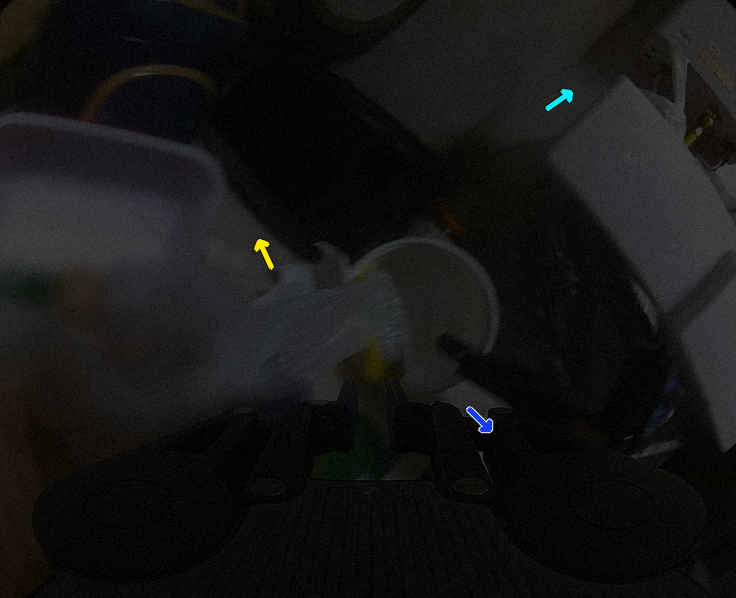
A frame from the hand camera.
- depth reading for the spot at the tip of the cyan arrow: 47cm
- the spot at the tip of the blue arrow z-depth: 9cm
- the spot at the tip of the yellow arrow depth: 36cm
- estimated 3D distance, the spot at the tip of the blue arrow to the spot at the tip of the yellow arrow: 33cm
